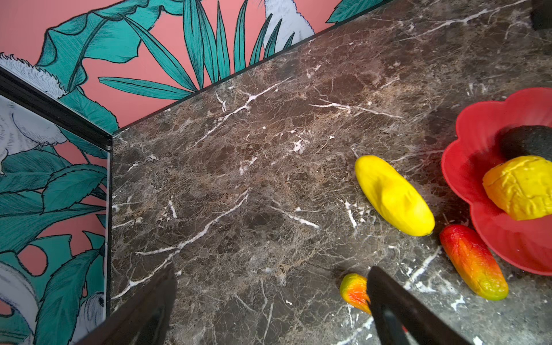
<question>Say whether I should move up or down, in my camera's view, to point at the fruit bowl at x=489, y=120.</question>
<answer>Up.</answer>
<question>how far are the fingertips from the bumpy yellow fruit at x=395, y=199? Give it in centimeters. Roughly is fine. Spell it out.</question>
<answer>Twenty-two centimetres.</answer>
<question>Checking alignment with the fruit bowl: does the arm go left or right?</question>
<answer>Right.</answer>
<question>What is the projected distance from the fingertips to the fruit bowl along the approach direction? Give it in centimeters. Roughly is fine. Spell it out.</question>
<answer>Twenty-one centimetres.</answer>
